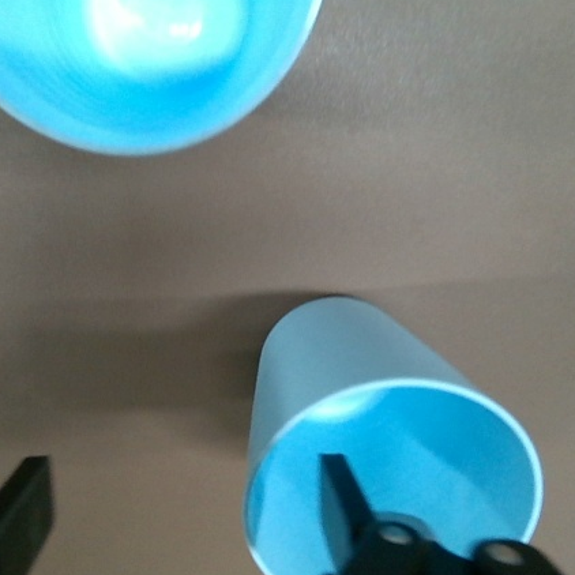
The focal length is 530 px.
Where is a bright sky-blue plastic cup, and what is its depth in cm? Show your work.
Position in the image: (352, 386)
Edges: (249, 464), (494, 402)
Size in pixels = sqrt((494 - 249)^2 + (464 - 402)^2) = 253 px
Real size: about 6.3 cm
Depth = focal length * real size / size in pixels = 530 * 6.3 / 253 = 13.2 cm
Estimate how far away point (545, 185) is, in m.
0.191
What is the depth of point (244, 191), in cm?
19.2
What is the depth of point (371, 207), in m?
0.193
